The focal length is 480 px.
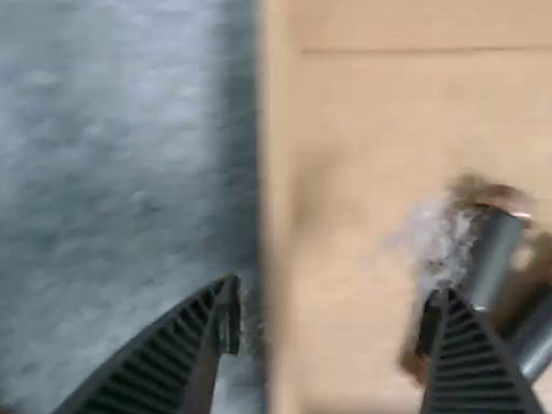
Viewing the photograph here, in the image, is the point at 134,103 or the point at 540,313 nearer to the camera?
the point at 540,313

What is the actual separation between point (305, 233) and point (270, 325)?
0.049m

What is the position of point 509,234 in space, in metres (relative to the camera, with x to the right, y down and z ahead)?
(0.077, 0.009, 0.159)

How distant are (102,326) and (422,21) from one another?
0.156 metres

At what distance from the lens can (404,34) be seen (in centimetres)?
17.3

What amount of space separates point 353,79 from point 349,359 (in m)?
0.103

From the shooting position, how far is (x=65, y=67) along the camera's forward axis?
0.191 metres

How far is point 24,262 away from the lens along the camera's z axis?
0.181m

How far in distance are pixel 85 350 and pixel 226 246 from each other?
0.063 metres

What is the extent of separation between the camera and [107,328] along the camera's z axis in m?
0.177

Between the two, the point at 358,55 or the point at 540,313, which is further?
the point at 358,55

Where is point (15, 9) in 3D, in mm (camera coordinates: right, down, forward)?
(-105, -80, 195)

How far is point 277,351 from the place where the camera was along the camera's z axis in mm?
133

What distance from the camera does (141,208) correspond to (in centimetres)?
18.2

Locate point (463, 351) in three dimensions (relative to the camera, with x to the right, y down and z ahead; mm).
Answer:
(38, 29, 98)

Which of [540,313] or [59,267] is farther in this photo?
[59,267]

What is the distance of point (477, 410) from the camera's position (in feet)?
0.271

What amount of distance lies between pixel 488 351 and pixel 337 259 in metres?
0.081

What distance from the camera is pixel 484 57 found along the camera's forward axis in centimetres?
18.3

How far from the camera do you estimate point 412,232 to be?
175 mm

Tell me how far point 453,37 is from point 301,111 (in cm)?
6.1
